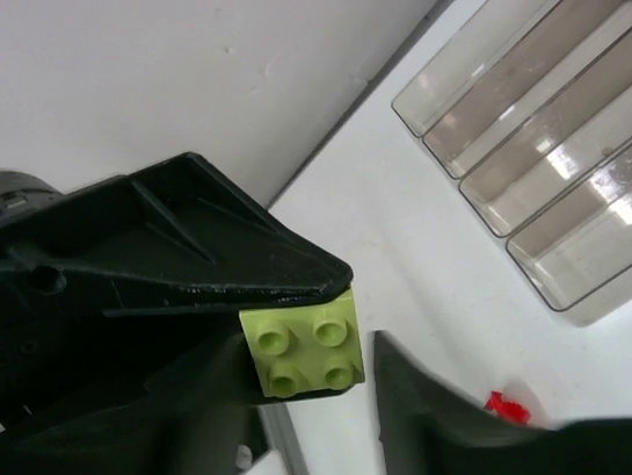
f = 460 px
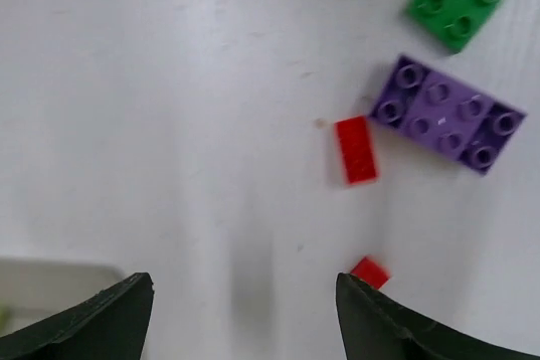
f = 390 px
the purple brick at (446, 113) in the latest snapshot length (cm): 6.2
